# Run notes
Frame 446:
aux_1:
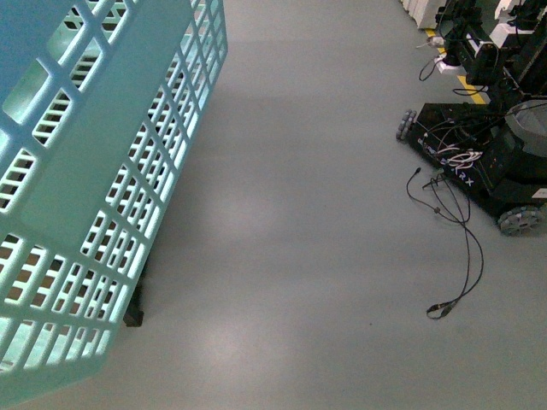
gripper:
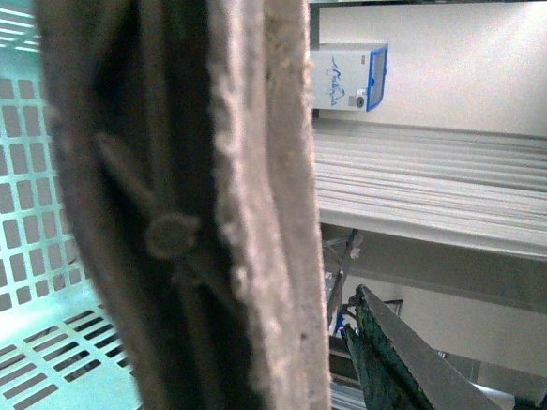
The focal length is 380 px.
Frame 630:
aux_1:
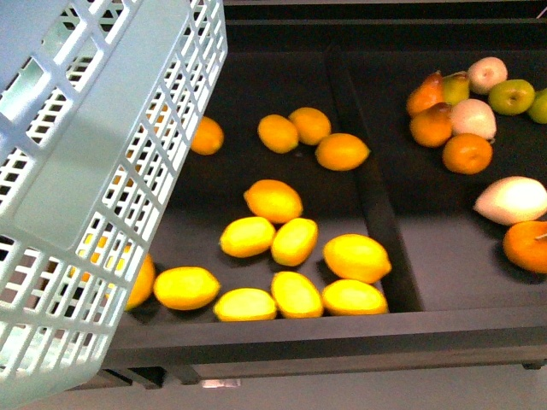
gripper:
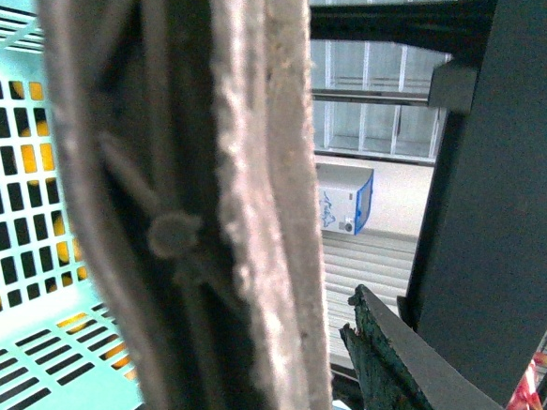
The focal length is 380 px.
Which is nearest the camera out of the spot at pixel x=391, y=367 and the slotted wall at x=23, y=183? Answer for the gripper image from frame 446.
the spot at pixel x=391, y=367

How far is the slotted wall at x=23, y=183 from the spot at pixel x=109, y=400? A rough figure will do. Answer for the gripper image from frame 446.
7 inches

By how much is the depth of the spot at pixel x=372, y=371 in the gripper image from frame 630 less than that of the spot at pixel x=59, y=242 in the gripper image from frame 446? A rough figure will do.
9 inches

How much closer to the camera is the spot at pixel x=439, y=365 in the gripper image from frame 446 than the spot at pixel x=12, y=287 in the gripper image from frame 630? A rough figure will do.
8 inches

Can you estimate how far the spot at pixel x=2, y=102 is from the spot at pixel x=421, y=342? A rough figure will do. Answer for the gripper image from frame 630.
12 inches

